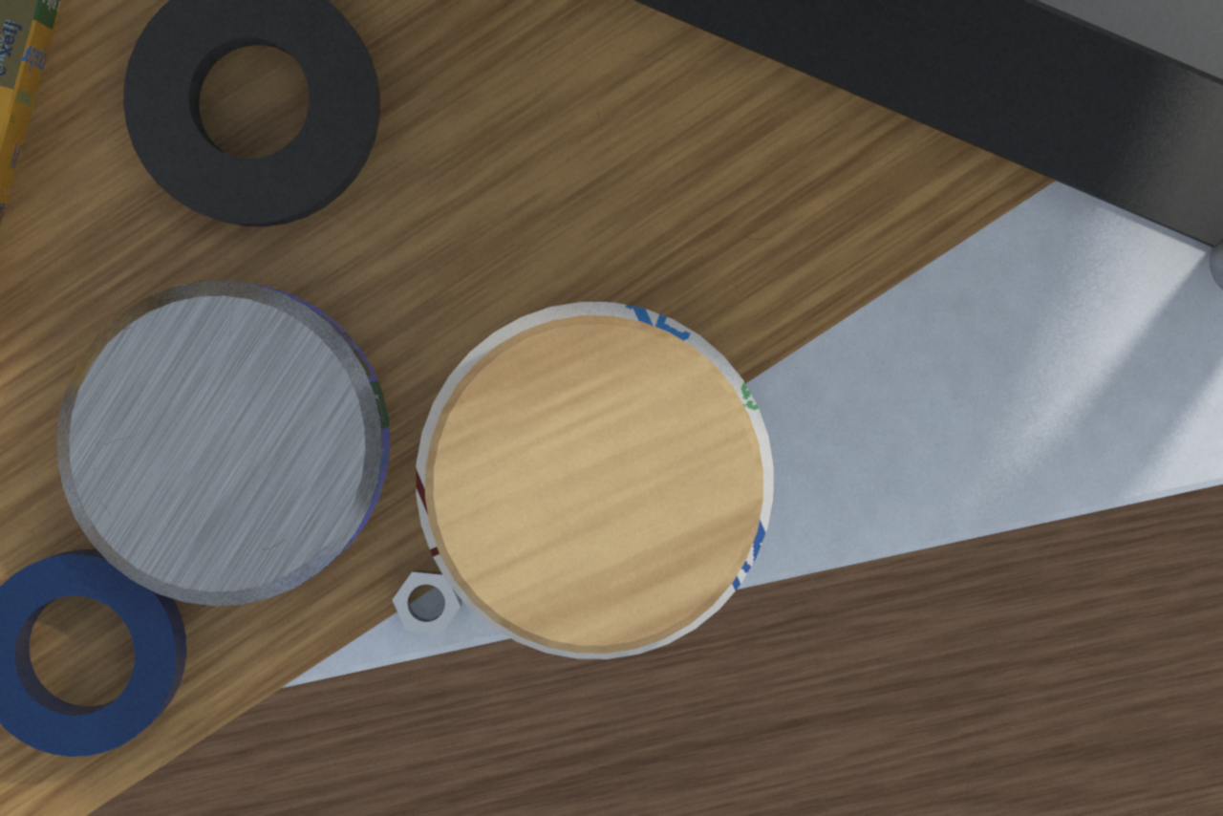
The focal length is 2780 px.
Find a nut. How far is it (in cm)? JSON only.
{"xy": [419, 622], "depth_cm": 74.9}
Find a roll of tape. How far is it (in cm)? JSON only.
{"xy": [278, 176], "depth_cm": 73.6}
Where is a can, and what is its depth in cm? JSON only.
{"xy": [223, 441], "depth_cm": 72.2}
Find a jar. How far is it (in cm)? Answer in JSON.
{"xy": [594, 480], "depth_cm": 62.5}
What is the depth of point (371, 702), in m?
1.399
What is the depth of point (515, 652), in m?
1.398
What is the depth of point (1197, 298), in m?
0.757
